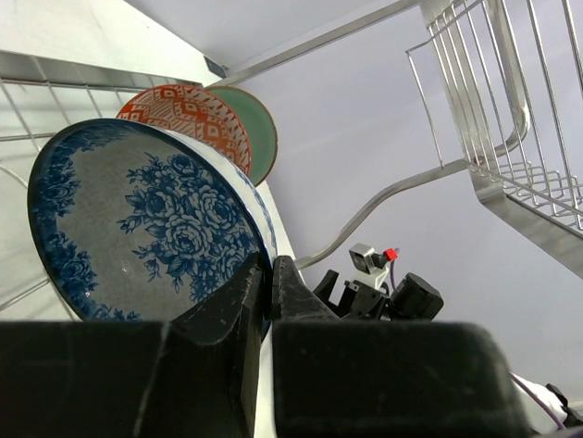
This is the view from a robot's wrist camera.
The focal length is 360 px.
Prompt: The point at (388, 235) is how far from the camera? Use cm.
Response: Somewhere near 87.9 cm.

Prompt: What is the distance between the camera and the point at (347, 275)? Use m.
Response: Depth: 0.911 m.

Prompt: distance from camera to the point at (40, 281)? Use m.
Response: Close to 0.243 m.

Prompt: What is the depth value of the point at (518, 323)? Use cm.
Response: 85.2 cm, roughly.

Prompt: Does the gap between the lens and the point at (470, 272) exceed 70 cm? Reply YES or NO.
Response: YES

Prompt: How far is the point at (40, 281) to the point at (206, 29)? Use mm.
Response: About 572 mm.

